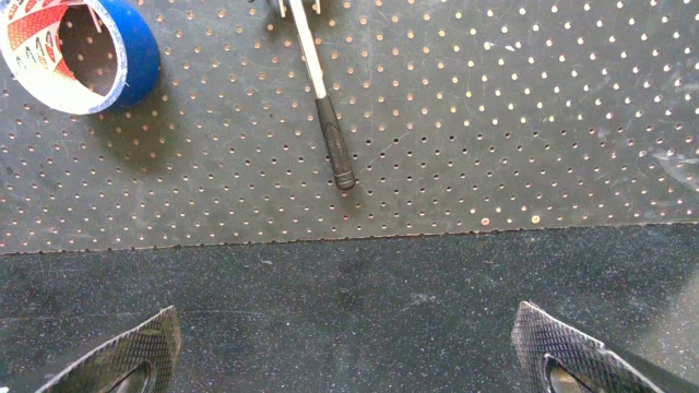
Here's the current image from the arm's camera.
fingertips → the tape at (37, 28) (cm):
34
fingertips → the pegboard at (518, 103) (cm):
28
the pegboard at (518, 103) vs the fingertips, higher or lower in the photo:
higher
